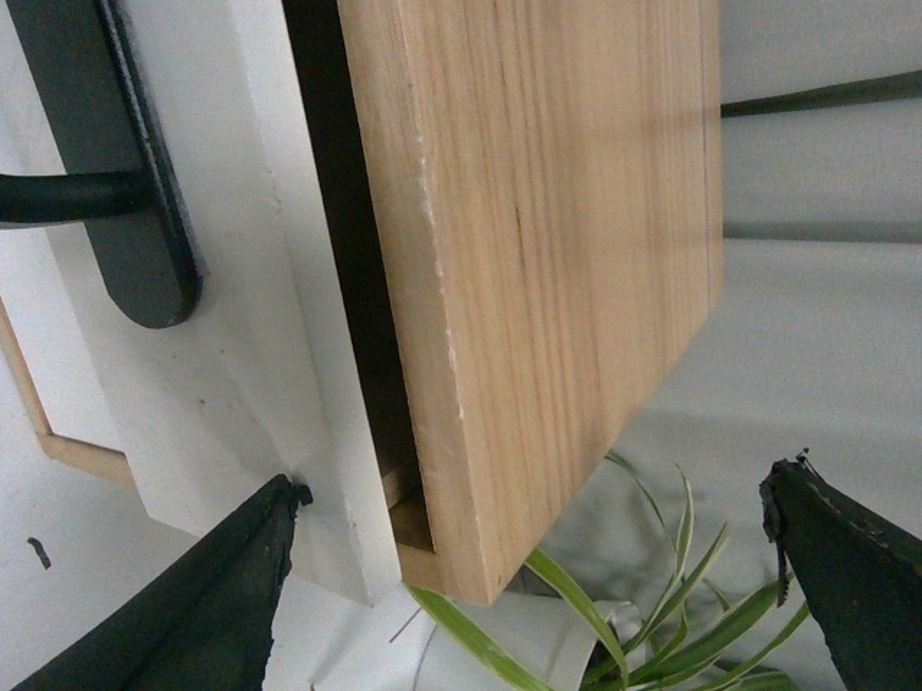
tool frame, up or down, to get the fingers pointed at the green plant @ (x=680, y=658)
down

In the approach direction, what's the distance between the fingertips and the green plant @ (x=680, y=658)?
7.1 in

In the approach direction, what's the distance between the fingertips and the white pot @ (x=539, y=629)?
7.1 in

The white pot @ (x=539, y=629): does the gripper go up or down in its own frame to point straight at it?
down

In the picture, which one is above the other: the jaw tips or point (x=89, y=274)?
point (x=89, y=274)

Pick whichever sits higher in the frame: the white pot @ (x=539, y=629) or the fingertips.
the fingertips

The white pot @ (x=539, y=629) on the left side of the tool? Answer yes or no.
no

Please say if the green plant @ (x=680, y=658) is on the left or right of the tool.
right

